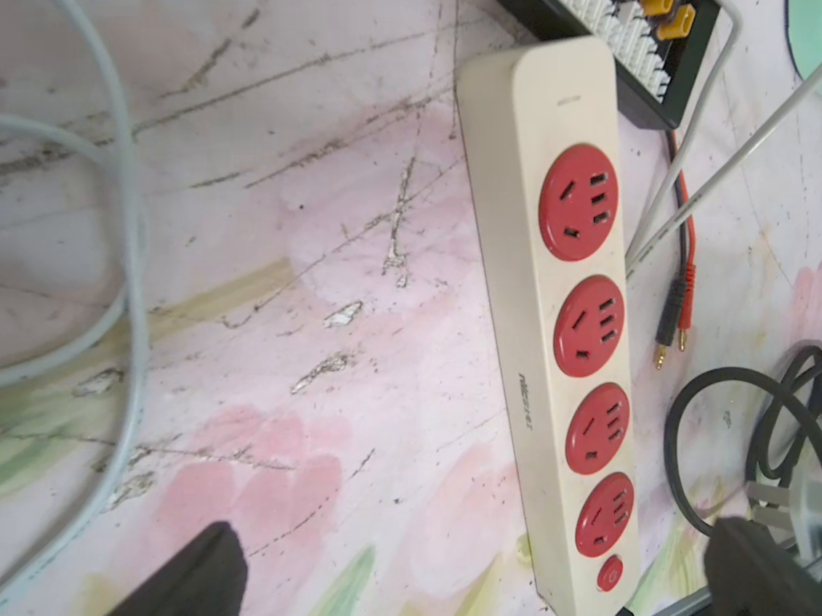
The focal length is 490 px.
The left/right displacement of the cream power strip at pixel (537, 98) relative to the tool tip is 0.02 m to the right.
Projected onto the approach axis, the distance from the fingertips to the cream power strip comes to 0.09 m.
Aiming the end effector at the cream power strip requires, in the camera image, a move up.
